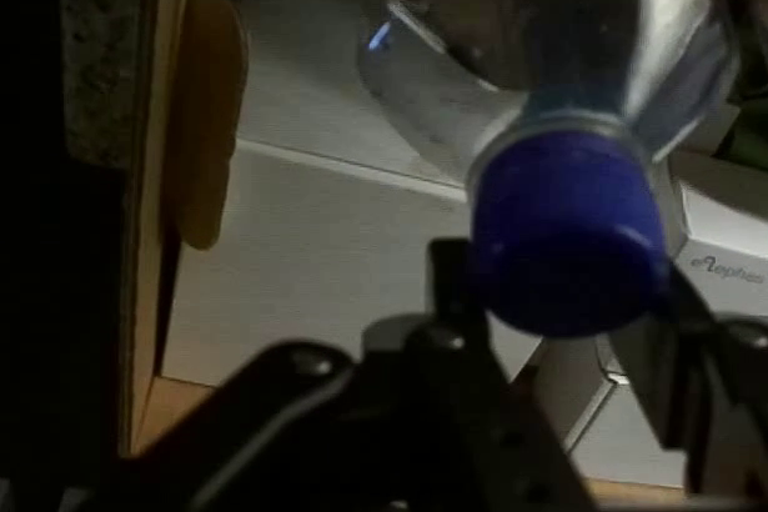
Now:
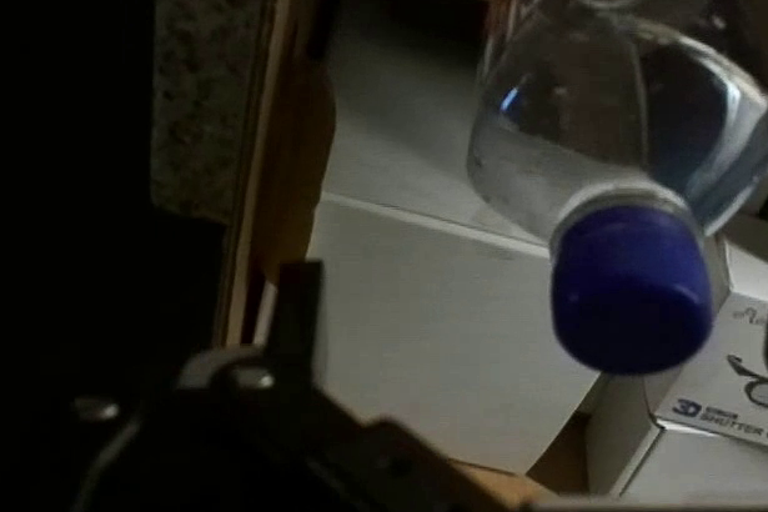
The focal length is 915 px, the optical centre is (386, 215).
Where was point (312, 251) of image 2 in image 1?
[230, 209]
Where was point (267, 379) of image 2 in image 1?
on the gripper
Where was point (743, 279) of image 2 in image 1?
[703, 225]
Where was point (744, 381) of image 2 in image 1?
hidden
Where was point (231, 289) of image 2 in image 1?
[138, 253]
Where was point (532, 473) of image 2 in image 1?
hidden
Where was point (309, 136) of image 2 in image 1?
[218, 77]
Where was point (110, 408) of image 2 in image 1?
on the gripper
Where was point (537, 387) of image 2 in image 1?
hidden
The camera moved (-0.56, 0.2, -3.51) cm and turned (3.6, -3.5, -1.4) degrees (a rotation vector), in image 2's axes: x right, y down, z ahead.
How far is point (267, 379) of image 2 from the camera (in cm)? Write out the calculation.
Match in image 1: it moves with the camera, so can't triangulate
Depth ≈ 11.7 cm
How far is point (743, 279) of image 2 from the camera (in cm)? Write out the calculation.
Match in image 1: (703, 225)
Lens distortion: small
Corrected for the turn = (703, 225) rotated by (-3.6, 3.5, 1.4) degrees = (767, 292)
Disparity in x = 767 - 743 = 24 px
Pixels from centre = 767 - 386 = 381 px
Depth = (focal length × move right - pixels from centre × move ahead) / disparity = (915 × (-0.56) - 381 × (-3.51)) / 24 = (-512.4 - (-1337.31)) / 24 = 824.91 / 24 = 34.4 cm
